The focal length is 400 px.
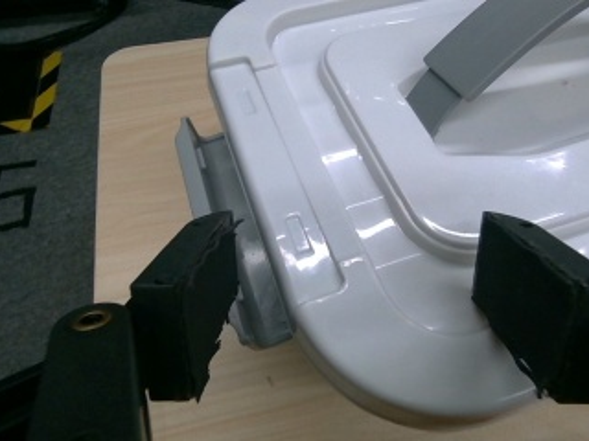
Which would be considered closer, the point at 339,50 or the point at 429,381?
the point at 429,381

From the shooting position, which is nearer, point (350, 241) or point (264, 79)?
point (350, 241)

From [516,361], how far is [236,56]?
147 mm

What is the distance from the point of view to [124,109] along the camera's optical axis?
320 mm

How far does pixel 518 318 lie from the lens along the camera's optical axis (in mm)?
79

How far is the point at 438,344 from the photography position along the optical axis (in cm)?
8.5

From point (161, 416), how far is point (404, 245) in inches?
6.55

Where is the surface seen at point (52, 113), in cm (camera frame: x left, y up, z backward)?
(69.7, 31.2, -120.0)

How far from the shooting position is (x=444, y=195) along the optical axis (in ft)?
0.39

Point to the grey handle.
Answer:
(492, 45)

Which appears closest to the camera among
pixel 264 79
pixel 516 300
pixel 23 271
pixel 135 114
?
pixel 516 300

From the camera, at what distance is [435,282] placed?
0.10m

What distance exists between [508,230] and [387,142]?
6.6cm

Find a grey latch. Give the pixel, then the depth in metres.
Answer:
(258, 291), 0.122 metres

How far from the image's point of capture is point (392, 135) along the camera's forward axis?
142mm

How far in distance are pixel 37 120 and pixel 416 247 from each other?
53.20 inches

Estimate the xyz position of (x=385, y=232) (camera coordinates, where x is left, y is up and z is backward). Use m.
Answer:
(-0.027, -0.003, -0.115)

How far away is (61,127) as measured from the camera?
1.17 meters

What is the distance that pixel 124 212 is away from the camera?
272 millimetres
